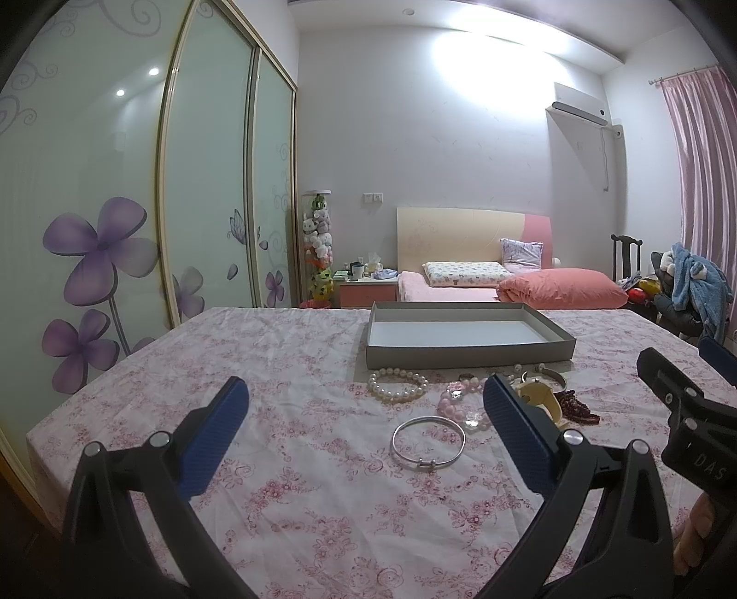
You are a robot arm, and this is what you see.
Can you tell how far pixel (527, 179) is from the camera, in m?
2.18 m.
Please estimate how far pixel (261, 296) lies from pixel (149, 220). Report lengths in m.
It's about 1.05 m.
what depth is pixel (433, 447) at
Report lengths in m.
I'd say 0.23 m.
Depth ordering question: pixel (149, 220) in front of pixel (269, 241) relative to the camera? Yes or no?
Yes
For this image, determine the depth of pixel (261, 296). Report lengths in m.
About 1.74 m from the camera.
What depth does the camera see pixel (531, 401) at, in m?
Around 0.26 m.
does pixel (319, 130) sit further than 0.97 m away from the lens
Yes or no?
Yes
